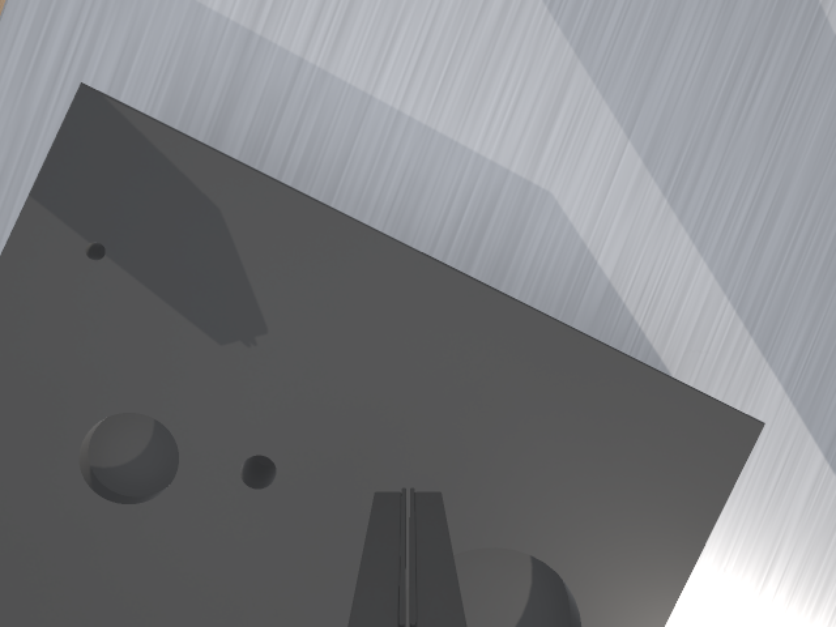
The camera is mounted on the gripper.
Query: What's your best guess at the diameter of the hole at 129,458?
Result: 2.1 cm
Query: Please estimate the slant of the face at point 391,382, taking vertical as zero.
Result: 90°
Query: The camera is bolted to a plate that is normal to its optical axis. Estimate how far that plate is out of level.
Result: 8°
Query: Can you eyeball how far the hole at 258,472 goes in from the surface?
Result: 1.5 cm
